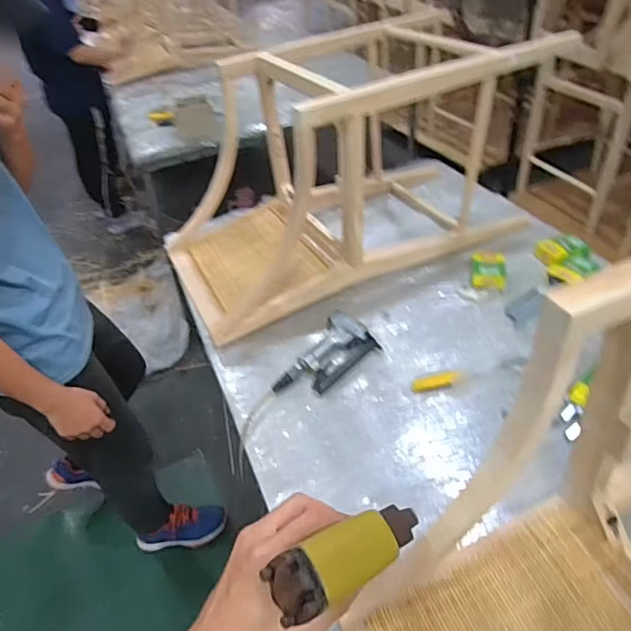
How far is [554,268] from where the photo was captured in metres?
1.271

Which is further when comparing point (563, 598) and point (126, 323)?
point (126, 323)

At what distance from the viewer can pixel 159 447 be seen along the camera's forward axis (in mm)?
2054

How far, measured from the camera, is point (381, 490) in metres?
0.896

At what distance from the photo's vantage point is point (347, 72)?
4.892 feet

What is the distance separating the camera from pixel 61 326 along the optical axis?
1.043 metres

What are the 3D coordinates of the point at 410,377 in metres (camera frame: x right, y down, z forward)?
(0.198, 0.129, 1.066)

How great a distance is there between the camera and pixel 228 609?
36.1 cm

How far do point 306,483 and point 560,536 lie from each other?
42.0cm

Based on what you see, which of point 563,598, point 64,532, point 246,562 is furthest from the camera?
point 64,532

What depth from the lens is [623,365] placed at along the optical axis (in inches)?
23.05

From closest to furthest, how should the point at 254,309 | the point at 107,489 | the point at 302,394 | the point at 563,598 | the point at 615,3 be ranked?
the point at 563,598 < the point at 302,394 < the point at 254,309 < the point at 107,489 < the point at 615,3

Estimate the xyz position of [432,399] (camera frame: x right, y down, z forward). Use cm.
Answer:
(23.1, 16.5, 101.3)

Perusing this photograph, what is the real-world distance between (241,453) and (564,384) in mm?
636

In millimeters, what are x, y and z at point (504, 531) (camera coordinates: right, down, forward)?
(267, 305, 726)

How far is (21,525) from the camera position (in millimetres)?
1670

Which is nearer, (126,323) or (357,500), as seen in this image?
(357,500)

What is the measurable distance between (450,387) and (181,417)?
1.440 metres

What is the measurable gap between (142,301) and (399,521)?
2174 millimetres

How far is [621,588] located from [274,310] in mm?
818

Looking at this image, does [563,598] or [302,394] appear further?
[302,394]

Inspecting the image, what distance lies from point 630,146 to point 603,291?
2070mm

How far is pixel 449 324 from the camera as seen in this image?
1.182 meters
